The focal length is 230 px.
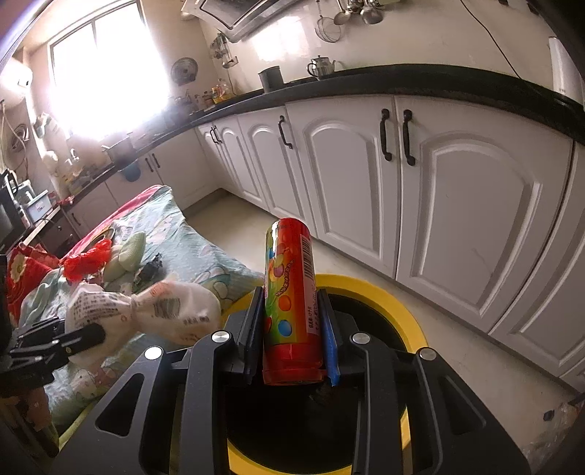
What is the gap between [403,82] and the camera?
1.026 feet

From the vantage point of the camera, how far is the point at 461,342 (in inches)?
20.06

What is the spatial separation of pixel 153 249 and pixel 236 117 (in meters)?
0.82

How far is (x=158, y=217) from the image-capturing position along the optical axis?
0.48 metres

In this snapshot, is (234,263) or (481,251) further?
(481,251)

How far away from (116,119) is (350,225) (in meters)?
2.24

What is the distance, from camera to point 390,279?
79.8cm

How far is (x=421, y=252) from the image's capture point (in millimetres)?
553

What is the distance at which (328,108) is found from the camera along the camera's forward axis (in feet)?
1.72

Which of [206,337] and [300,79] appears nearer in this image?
[206,337]

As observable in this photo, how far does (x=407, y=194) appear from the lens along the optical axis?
0.49 metres

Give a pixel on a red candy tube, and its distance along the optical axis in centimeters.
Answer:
(290,292), 10.1 centimeters

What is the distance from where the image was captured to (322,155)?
0.66 meters

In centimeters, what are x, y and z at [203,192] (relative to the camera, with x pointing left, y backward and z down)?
(74.4, -177.2, -40.5)

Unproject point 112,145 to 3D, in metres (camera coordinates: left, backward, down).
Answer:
(1.680, -1.462, -0.888)

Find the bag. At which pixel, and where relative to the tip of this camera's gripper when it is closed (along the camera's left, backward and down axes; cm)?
(164, 311), offset (10.3, -2.6, 2.1)

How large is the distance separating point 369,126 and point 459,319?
0.67 m

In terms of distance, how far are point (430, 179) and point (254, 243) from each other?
1006mm

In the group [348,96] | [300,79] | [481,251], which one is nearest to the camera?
[481,251]
